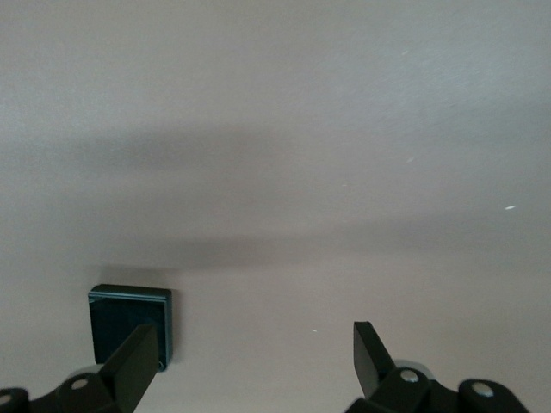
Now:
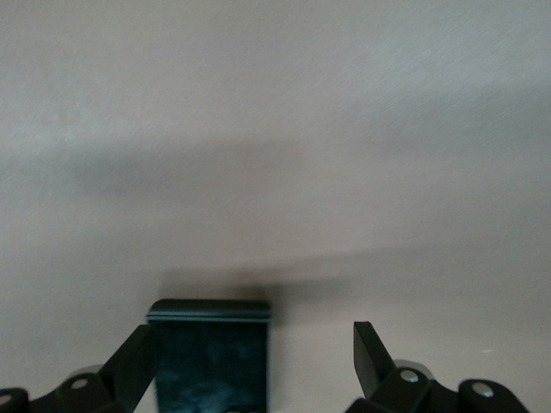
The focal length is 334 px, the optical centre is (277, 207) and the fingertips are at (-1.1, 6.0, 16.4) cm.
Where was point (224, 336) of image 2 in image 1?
[137, 310]
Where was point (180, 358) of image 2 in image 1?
[110, 323]
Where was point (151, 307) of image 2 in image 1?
[93, 288]
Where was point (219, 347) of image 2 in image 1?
[135, 317]
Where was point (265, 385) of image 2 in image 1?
[165, 345]
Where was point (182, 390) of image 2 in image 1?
[110, 344]
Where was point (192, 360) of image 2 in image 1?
[117, 325]
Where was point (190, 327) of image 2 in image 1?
[118, 303]
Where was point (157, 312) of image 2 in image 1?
[96, 292]
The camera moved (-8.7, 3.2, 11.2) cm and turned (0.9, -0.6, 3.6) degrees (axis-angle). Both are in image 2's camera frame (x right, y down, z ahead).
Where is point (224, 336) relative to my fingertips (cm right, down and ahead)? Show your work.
In image 1: (137, 310)
Lens distortion: small
With the camera's turn undone = (137, 310) rotated by (-0.9, 0.6, -3.6) degrees = (147, 324)
Shift in x = 147 - 224 = -77 px
Pixels from centre = 147 - 277 = -130 px
Depth = (focal length · move right - pixels from centre · move ahead) / shift = (334 · (-8.7) - (-130) · 11.2) / (-77) = (-2905.8 - (-1456)) / (-77) = -1449.8 / (-77) = 18.8 cm
Right of the camera = (x - centre x) · depth / focal length = (224 - 277) · 18.8 / 334 = -3.0 cm
Down from the camera = (y - centre y) · depth / focal length = (336 - 207) · 18.8 / 334 = 7.3 cm
Offset = (right, down, depth) - fingertips = (-3.0, 7.3, 18.8) - (-1.1, 6.0, 16.4) = (-1.9, 1.3, 2.4) cm
Is that point where the fingertips would close? no
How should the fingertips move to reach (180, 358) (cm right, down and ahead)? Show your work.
In image 1: (110, 323)
Lens distortion: small
With the camera's turn undone = (110, 323) rotated by (-0.9, 0.6, -3.6) degrees = (121, 338)
Shift in x = 121 - 180 = -59 px
Pixels from centre = 121 - 277 = -156 px
Depth = (focal length · move right - pixels from centre · move ahead) / shift = (334 · (-8.7) - (-156) · 11.2) / (-59) = (-2905.8 - (-1747.2)) / (-59) = -1158.6 / (-59) = 19.6 cm
Right of the camera = (x - centre x) · depth / focal length = (180 - 277) · 19.6 / 334 = -5.7 cm
Down from the camera = (y - centre y) · depth / focal length = (358 - 207) · 19.6 / 334 = 8.9 cm
Offset = (right, down, depth) - fingertips = (-5.7, 8.9, 19.6) - (-1.1, 6.0, 16.4) = (-4.6, 2.9, 3.2) cm
Is that point where the fingertips would close? no
